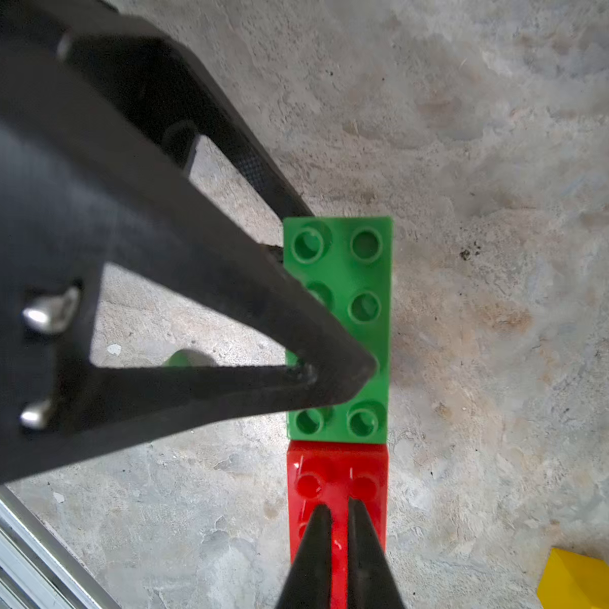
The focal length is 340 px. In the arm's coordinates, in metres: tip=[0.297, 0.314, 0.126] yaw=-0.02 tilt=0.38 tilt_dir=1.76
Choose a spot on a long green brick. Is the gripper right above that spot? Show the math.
Long green brick: pixel (368, 274)
Where the gripper would land: (339, 495)
Error right in the picture: about 0.008 m
Error up in the picture: about 0.063 m
Picture right, in the arm's axes = (cos(yaw), sin(yaw)) = (cos(-0.02), sin(-0.02)) = (1.000, -0.020)
Picture up, in the arm's axes = (-sin(yaw), cos(yaw)) = (0.020, 1.000)
Move = error right * picture right + error up * picture up = 0.008 * (1.000, -0.020) + 0.063 * (0.020, 1.000) = (0.009, 0.063) m
New position = tip + move = (0.297, 0.314) + (0.009, 0.063) = (0.306, 0.377) m
Length of the move = sqrt(0.009^2 + 0.063^2) = 0.064 m
Lined up (within 0.02 m)? 0.064 >= 0.02, so no
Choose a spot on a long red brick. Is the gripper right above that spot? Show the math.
Long red brick: pixel (336, 469)
Where the gripper would land: (339, 495)
Error right in the picture: about -0.001 m
Error up in the picture: about 0.007 m
Picture right, in the arm's axes = (cos(yaw), sin(yaw)) = (cos(-0.02), sin(-0.02)) = (1.000, -0.020)
Picture up, in the arm's axes = (-sin(yaw), cos(yaw)) = (0.020, 1.000)
Move = error right * picture right + error up * picture up = -0.001 * (1.000, -0.020) + 0.007 * (0.020, 1.000) = (-0.001, 0.007) m
New position = tip + move = (0.297, 0.314) + (-0.001, 0.007) = (0.296, 0.321) m
Length of the move = sqrt((-0.001)^2 + 0.007^2) = 0.007 m
Lined up (within 0.02 m)? 0.007 < 0.02, so yes
